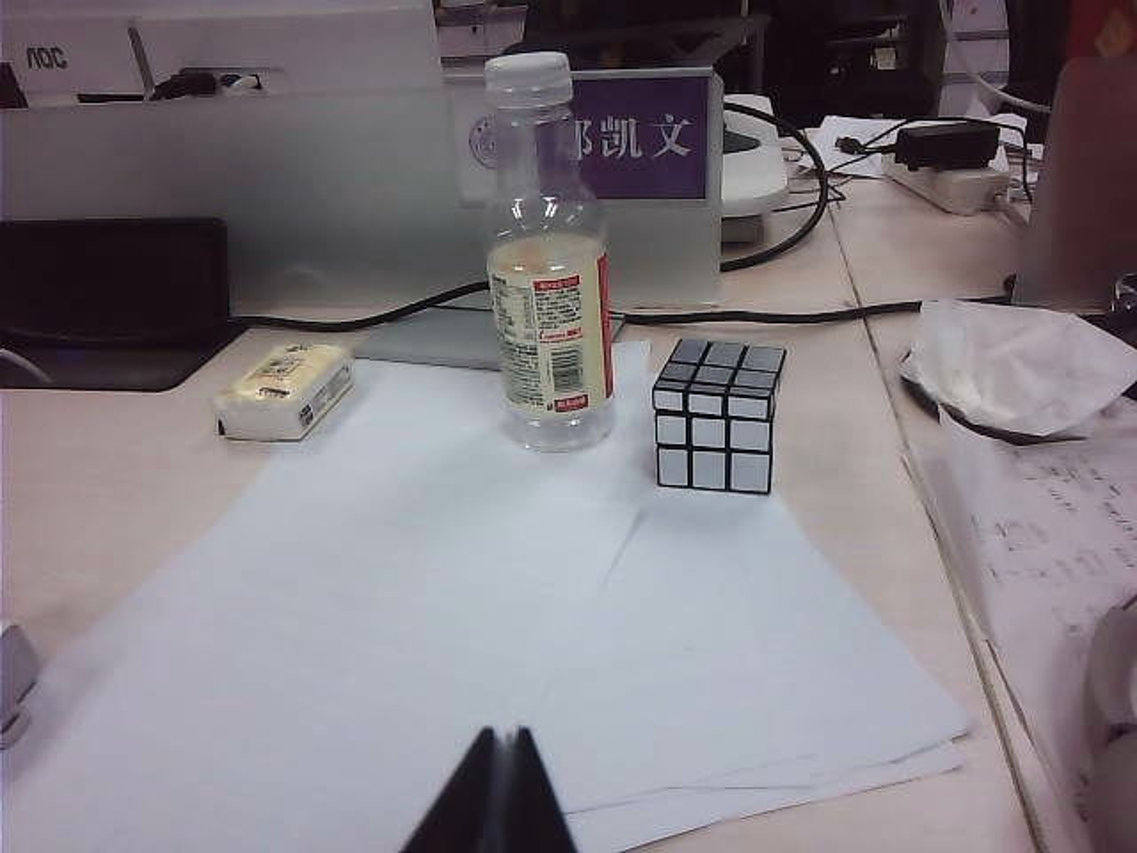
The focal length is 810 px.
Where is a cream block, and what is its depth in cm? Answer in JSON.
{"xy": [286, 390], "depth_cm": 48.4}
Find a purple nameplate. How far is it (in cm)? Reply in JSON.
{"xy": [644, 135], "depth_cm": 55.3}
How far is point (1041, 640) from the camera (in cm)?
31.5
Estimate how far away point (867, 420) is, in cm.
46.5
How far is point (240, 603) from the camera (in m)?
0.368
